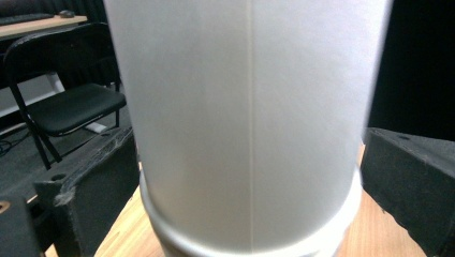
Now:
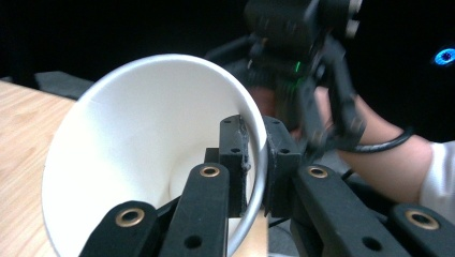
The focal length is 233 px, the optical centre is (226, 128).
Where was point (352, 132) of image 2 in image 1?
moved
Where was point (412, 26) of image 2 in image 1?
out of view
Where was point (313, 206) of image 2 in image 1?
on the gripper
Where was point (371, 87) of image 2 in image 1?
out of view
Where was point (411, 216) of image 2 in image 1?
on the gripper
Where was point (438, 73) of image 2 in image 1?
out of view
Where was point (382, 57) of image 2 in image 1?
out of view
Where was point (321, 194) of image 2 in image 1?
on the gripper
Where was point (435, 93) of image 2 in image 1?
out of view
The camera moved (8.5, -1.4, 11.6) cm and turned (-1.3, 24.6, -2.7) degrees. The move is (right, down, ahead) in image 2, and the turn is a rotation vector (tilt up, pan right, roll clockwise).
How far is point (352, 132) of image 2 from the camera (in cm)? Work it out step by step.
In image 1: it moved, so can't triangulate
Estimated depth ≈ 13.3 cm
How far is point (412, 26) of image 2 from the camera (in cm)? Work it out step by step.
In image 1: out of view, so can't triangulate
Estimated depth ≈ 95.0 cm
